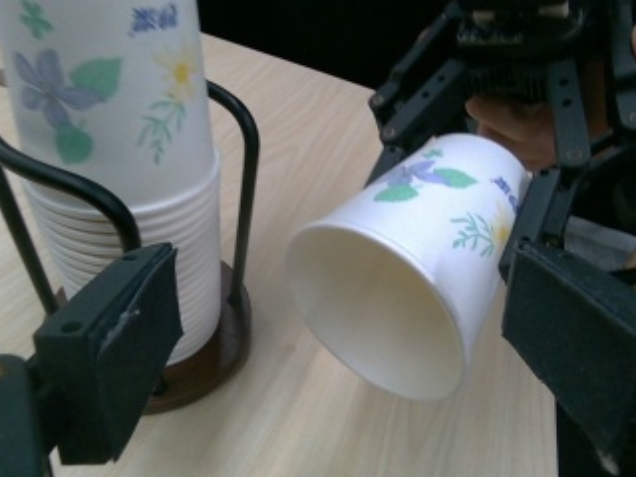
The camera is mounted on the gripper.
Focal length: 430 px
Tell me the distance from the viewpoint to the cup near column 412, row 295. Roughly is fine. approximately 5 in
